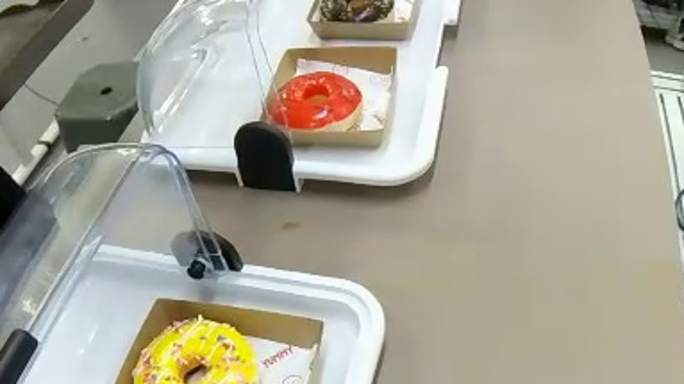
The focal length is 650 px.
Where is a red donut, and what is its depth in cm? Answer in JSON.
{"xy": [318, 99], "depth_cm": 65.0}
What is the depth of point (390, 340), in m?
0.497
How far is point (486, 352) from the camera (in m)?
0.474
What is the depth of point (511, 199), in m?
0.566
